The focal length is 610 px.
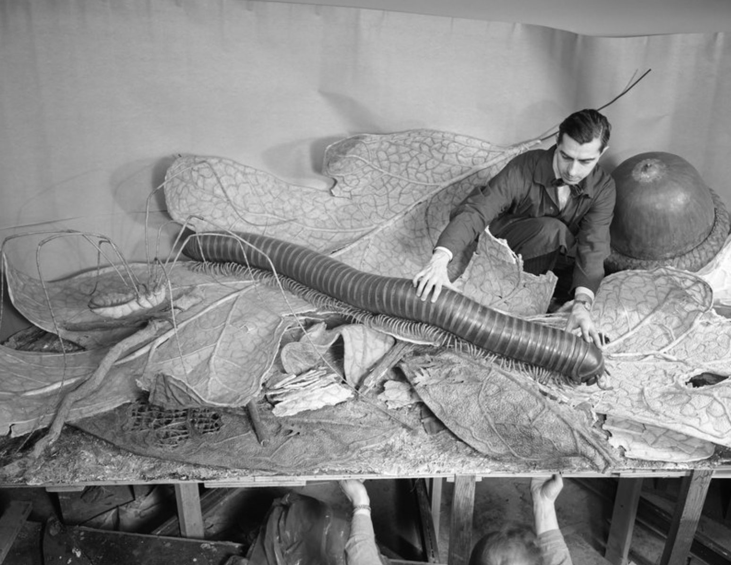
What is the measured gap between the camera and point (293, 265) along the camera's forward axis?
2828 mm

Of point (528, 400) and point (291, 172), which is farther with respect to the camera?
point (291, 172)

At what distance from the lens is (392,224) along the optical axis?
3094 millimetres

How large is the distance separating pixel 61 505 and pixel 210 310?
1.47 meters

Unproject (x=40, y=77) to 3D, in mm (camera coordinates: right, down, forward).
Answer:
(-1545, -976, 2875)

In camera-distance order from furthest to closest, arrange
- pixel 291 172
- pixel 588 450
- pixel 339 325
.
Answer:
pixel 291 172 > pixel 339 325 > pixel 588 450

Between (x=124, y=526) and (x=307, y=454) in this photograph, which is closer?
(x=307, y=454)

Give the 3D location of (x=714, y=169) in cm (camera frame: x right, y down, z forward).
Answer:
(197, -64, 341)

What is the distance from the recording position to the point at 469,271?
284cm

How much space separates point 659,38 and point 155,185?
2735 millimetres

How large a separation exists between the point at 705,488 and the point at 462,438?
1027mm

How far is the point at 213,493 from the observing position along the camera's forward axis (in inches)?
131

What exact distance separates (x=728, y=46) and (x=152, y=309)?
3.16 m

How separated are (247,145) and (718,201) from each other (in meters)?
2.49

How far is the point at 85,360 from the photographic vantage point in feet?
8.39

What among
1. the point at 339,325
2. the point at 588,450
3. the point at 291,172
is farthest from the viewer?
the point at 291,172

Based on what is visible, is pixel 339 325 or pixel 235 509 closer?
pixel 339 325

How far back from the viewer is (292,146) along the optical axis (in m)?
3.24

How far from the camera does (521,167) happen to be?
273 cm

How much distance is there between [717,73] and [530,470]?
7.85ft

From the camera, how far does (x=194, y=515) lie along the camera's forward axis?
271 centimetres

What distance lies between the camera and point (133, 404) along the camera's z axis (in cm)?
239

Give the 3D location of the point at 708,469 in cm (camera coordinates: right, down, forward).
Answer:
(130, 71, 230)
